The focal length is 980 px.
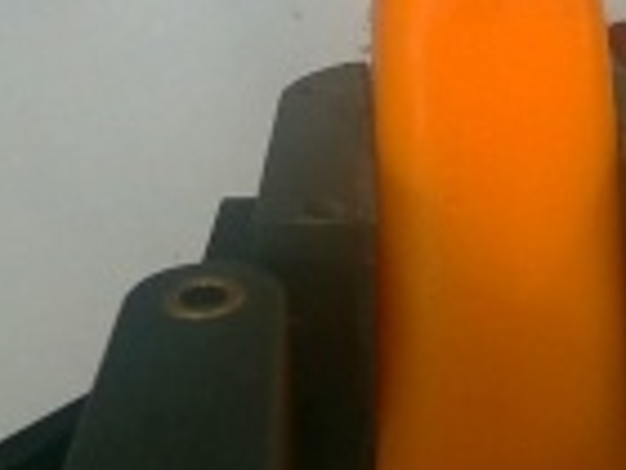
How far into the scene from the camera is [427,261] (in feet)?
0.27

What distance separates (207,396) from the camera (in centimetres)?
6.5

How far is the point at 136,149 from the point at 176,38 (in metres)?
0.03

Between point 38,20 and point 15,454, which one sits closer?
point 15,454

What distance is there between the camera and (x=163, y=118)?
0.804ft

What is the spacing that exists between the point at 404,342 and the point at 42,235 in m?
0.18

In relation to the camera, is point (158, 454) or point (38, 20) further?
point (38, 20)

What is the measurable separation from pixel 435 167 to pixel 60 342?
0.547 feet

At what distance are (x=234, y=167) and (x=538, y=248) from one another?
15.8 centimetres

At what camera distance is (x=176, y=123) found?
243 mm

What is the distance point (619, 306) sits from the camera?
3.25 inches

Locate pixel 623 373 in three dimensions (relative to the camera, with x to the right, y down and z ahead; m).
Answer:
(0.027, 0.012, 0.082)

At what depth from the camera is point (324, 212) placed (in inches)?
3.10

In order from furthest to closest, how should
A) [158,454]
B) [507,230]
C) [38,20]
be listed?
1. [38,20]
2. [507,230]
3. [158,454]

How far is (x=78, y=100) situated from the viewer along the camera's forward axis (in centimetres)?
25.6

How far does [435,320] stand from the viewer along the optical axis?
8.2cm

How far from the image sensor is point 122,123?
0.815ft

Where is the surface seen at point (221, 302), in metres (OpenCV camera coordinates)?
(-0.007, 0.005, 0.076)

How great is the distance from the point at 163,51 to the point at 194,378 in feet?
0.65

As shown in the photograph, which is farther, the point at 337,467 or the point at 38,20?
the point at 38,20

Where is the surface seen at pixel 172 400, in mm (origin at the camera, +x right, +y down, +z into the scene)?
(-9, 11, 65)

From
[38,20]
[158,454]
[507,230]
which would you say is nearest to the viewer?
[158,454]

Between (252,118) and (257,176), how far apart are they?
0.64 inches
